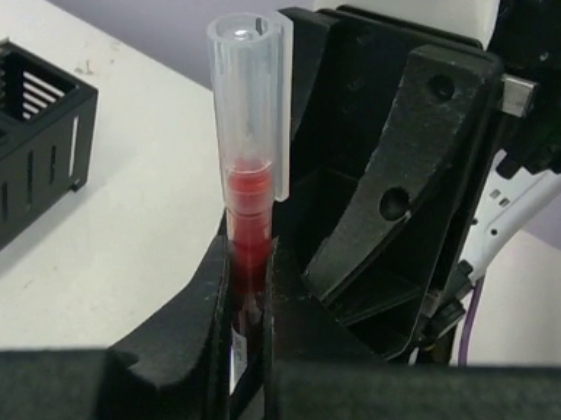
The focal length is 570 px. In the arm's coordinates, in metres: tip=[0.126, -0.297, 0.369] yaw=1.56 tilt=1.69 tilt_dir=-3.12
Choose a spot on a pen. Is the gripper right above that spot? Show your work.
Pen: pixel (250, 45)
Spot straight below the gripper: (249, 275)
Gap right in the image ≈ -0.019 m
Gap up in the image ≈ -0.007 m (measured parallel to the ground, though from here the point appears above the landing spot)
Image right, in the arm's axes = (cos(yaw), sin(yaw)) = (cos(1.56), sin(1.56)) = (0.011, 1.000)
Image up, in the arm's axes = (-sin(yaw), cos(yaw)) = (-1.000, 0.011)
Move = gap right × image right + gap up × image up = -0.019 × (0.011, 1.000) + (-0.007) × (-1.000, 0.011) = (0.007, -0.019) m
Target = tip + move = (0.126, -0.297) + (0.007, -0.019) = (0.133, -0.316) m
Distance to move = √(0.007² + (-0.019)²) = 0.02025 m
Lined up (within 0.02 m)? 0.02025 ≥ 0.02, so no
